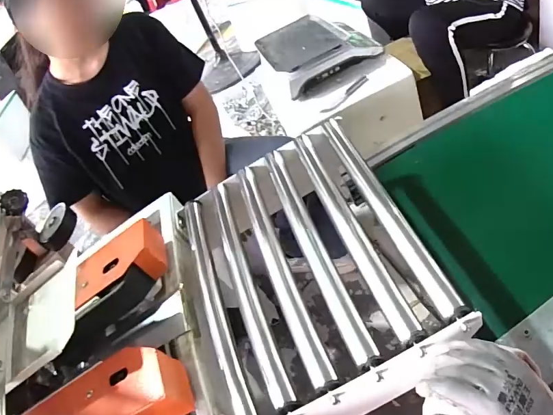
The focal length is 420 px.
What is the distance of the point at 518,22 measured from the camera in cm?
128.0

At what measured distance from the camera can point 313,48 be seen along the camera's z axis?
3.930 ft

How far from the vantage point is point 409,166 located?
0.805 meters

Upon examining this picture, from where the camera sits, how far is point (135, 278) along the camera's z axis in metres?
0.626

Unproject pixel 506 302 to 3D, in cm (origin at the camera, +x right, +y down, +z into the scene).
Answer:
(32.9, 14.0, 53.3)

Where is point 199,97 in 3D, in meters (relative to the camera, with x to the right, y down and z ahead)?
(-0.188, -0.245, 0.938)

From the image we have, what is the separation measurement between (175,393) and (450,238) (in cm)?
47.1

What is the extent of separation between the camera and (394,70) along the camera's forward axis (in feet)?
3.724

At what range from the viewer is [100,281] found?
0.593 m

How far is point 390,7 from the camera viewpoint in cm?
135.2

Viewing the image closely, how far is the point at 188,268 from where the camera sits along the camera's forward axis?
66.1cm

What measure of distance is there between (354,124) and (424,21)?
1.158ft

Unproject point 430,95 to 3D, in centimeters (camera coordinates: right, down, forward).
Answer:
(44.5, -34.1, 117.0)

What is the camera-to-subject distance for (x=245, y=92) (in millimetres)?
1971
